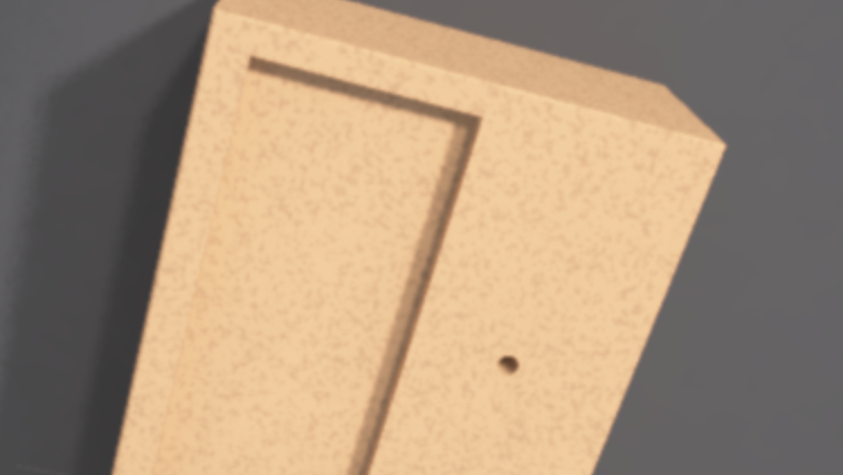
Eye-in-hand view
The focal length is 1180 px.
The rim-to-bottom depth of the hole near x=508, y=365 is 0.3 in.
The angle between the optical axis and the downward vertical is 20 deg.
